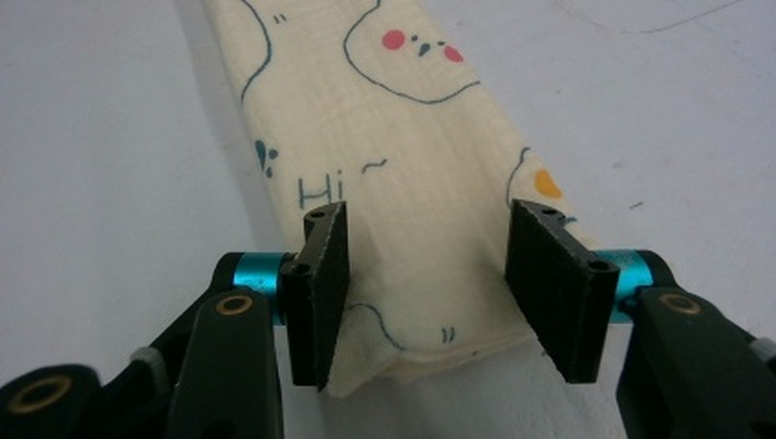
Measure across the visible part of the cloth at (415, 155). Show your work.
Actual span ~ 7.2 cm
Endpoints: (274, 201), (509, 125)
Span in the image = sqrt((509 - 274)**2 + (201 - 125)**2) = 247 px
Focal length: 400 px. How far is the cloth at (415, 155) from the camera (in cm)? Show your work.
Depth = focal length * actual span / span in the image = 400 * 7.2 / 247 = 11.7 cm
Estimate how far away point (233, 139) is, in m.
0.139
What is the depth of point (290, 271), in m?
0.069
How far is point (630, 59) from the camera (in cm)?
14.7
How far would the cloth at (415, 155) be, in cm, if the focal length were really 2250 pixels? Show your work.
Depth = focal length * actual span / span in the image = 2250 * 7.2 / 247 = 65.6 cm
